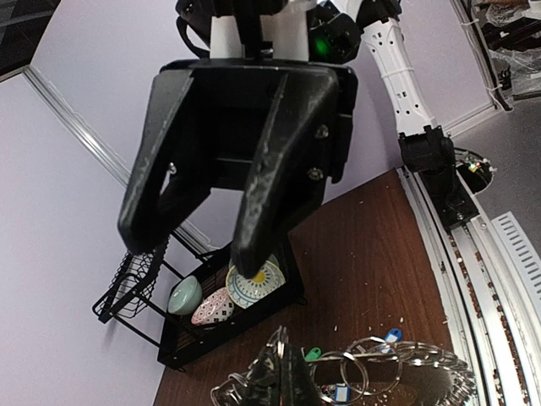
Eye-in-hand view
Pixel (487, 171) — depth?
[a] 74 cm
[b] 44 cm
[c] 126 cm
[b]
For pixel (85, 74) and pixel (490, 271), which is farther from the camera?
[a] pixel (490, 271)
[b] pixel (85, 74)
[b]
I need to know: is pixel (154, 242) nearer the camera than pixel (258, 317) is?
[a] No
[b] Yes
[b]
I need to know which is nearer the camera, pixel (90, 342) or pixel (423, 297).
[a] pixel (90, 342)
[b] pixel (423, 297)
[b]
Quick check: how far is pixel (90, 342) from pixel (487, 171)?
[a] 95 cm
[b] 197 cm
[c] 22 cm
[d] 46 cm
[a]
I'd like to know the distance between pixel (490, 271) and pixel (423, 297).
[a] 11 cm
[b] 24 cm
[a]
how far apart pixel (258, 317) and pixel (85, 74)
[a] 81 cm
[b] 43 cm
[a]
